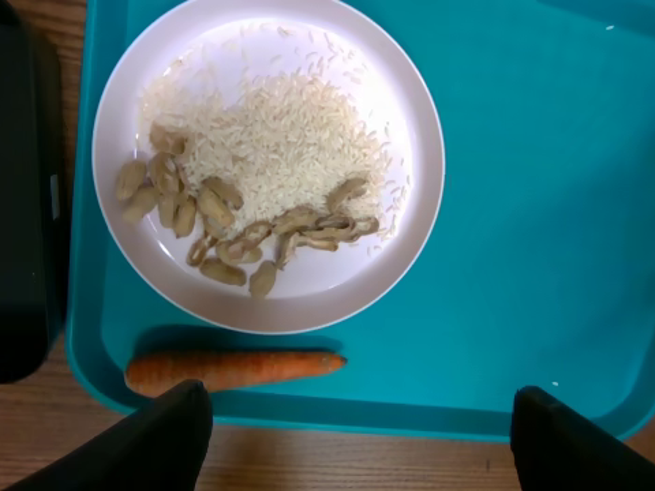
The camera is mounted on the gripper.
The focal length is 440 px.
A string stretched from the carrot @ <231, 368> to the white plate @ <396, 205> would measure 140 mm.
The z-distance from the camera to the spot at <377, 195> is 263 mm.
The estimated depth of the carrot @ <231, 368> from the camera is 271 mm.
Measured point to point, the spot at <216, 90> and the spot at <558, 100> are 206 mm apart.
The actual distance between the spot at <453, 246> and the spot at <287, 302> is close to 112 mm.
